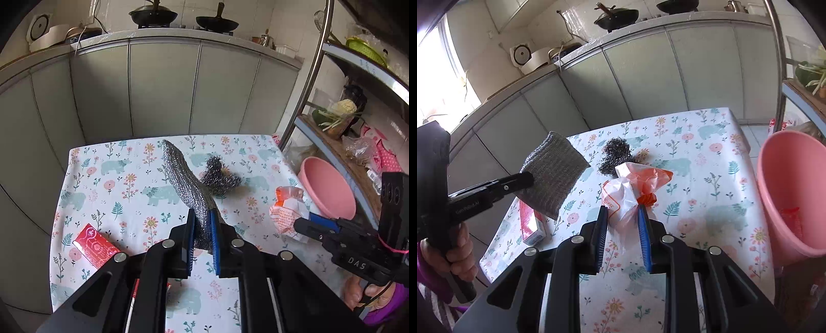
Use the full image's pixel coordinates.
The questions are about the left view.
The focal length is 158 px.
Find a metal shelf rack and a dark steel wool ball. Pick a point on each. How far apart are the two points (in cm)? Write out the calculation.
Metal shelf rack: at (309, 77), depth ≈ 45.7 cm
Dark steel wool ball: at (220, 176), depth ≈ 25.5 cm
Difference across the image ≈ 59.4 cm
Depth difference = 45.7 − 25.5 = 20.2 cm
Straight-line distance = √(difference across the image² + depth difference²) = √(59.4² + 20.2²) = 62.7 cm
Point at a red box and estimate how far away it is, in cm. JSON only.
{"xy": [96, 246], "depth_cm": 14.9}
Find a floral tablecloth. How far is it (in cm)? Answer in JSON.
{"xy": [107, 179], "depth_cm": 24.9}
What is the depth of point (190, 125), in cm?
105.4
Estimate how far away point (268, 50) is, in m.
0.71
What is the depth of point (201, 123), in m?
1.06
